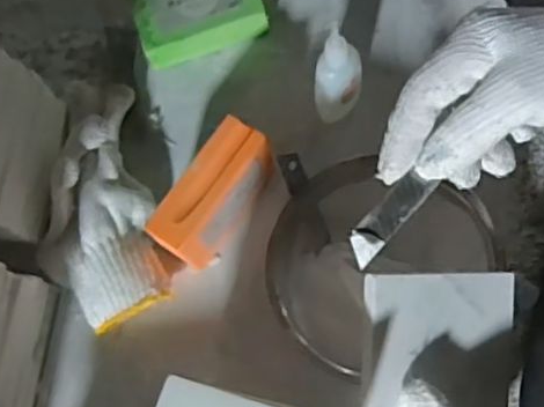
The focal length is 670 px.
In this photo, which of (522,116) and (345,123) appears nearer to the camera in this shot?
(522,116)

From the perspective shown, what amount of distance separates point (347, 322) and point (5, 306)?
0.203 meters

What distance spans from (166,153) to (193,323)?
0.418 ft

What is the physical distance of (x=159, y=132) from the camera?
0.508 meters

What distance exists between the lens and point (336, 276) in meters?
0.434

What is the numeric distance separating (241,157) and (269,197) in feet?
0.171

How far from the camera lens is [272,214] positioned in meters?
0.475

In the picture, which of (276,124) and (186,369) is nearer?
(186,369)

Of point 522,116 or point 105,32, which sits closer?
point 522,116

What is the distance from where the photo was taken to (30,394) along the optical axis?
44.6cm

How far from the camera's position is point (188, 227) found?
0.427m

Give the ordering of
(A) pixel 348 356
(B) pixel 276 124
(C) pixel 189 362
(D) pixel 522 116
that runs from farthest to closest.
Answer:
(B) pixel 276 124 → (C) pixel 189 362 → (A) pixel 348 356 → (D) pixel 522 116

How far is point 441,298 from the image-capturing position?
1.212 ft

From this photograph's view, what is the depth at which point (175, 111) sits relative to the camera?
514mm

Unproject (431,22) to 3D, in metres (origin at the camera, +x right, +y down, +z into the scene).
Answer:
(0.123, -0.139, 0.517)

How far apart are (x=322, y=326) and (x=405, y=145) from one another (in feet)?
0.445

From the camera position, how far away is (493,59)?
33.1 centimetres

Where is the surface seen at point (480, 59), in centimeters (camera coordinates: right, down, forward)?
(10.5, -7.2, 33.3)

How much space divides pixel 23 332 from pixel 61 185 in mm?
95

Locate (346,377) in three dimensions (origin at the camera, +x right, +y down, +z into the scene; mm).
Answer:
(47, 108, 408)

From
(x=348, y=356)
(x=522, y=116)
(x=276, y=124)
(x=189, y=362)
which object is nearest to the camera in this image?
(x=522, y=116)

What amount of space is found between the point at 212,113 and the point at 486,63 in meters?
0.233

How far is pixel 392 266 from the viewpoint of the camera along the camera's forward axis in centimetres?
44.5
